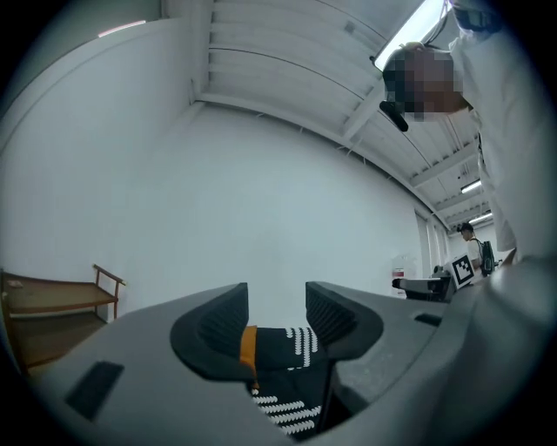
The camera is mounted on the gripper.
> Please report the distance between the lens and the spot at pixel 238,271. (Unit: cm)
85.1
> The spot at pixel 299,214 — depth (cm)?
114.6
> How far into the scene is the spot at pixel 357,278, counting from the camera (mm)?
1109
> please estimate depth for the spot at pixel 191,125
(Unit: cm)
113.7
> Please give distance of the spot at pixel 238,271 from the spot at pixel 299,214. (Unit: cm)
67.9
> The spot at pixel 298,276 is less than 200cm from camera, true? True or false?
true
